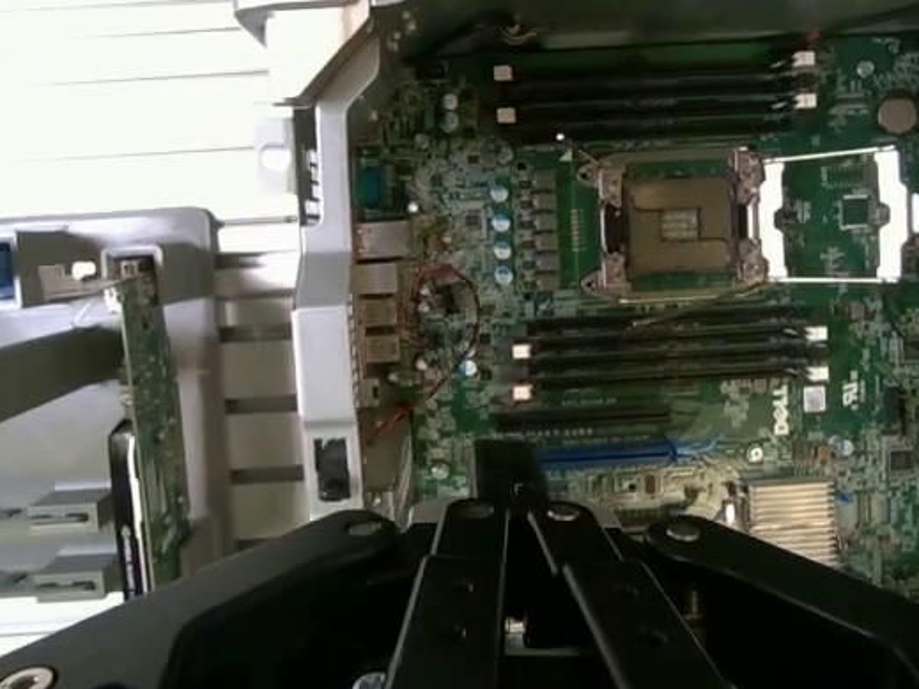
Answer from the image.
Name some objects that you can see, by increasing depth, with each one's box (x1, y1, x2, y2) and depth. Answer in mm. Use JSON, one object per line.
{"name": "green circuit board card", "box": [113, 257, 189, 588], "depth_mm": 316}
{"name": "black memory slot", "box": [496, 60, 795, 94], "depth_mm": 345}
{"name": "black memory slot", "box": [515, 92, 793, 124], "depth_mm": 347}
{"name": "black memory slot", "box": [496, 73, 802, 106], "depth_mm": 347}
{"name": "black memory slot", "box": [499, 112, 795, 145], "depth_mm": 351}
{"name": "metal CPU socket", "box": [579, 149, 765, 301], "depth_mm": 352}
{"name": "black memory slot", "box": [524, 338, 816, 375], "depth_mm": 353}
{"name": "black memory slot", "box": [524, 305, 811, 337], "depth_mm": 353}
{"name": "black memory slot", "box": [529, 319, 806, 356], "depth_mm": 354}
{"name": "silver heatsink", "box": [747, 478, 839, 567], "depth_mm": 354}
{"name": "black memory slot", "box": [533, 358, 806, 393], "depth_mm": 356}
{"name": "black memory slot", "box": [492, 404, 671, 432], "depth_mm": 356}

